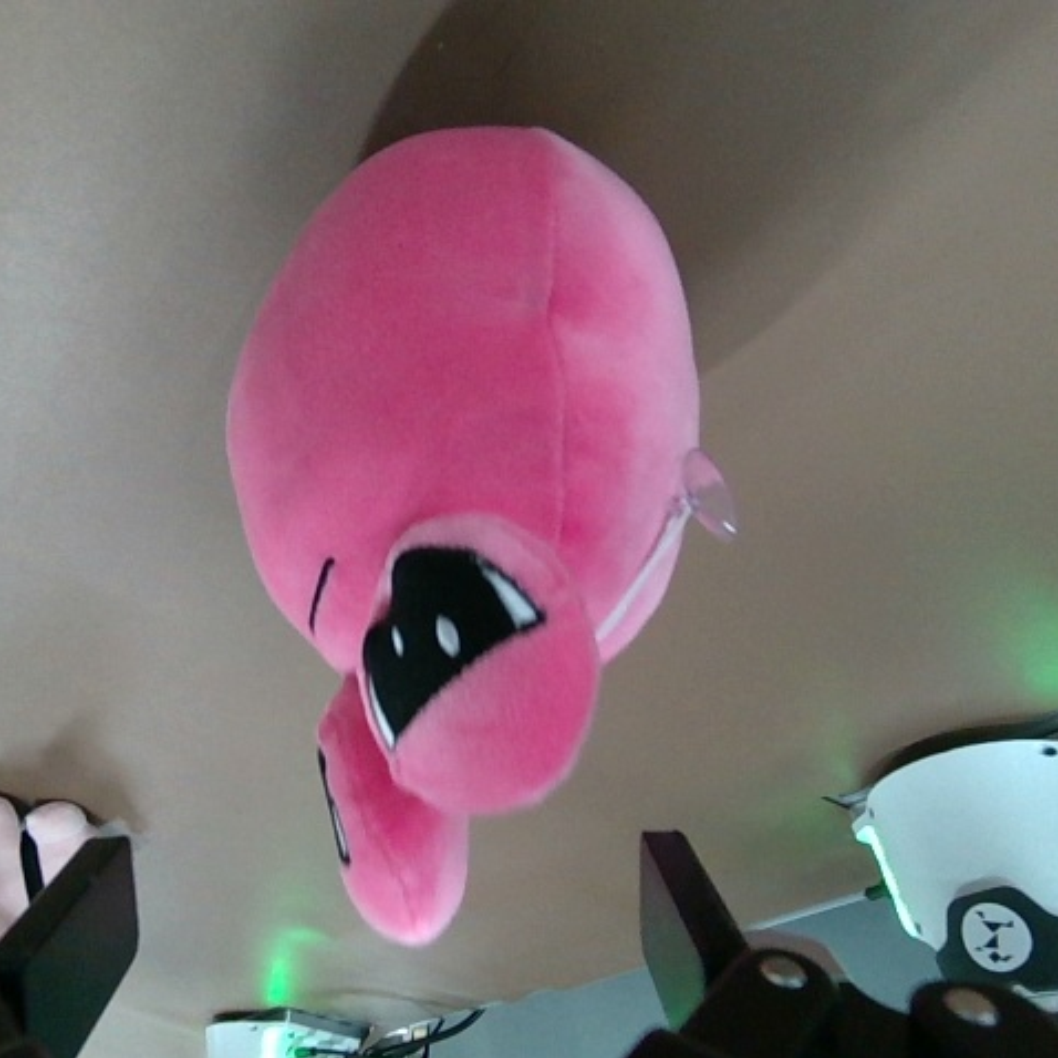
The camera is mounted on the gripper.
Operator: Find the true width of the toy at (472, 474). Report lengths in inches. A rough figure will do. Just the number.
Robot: 5
